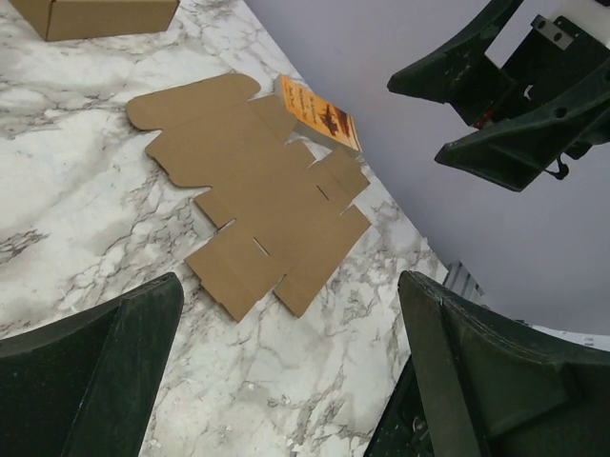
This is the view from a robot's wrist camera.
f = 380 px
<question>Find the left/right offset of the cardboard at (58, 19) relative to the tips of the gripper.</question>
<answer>left 25.7 centimeters</answer>
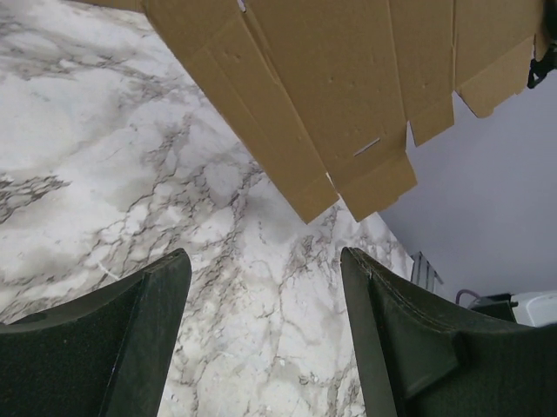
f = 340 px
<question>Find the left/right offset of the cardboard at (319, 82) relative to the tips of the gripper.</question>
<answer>right 3.4 centimeters</answer>
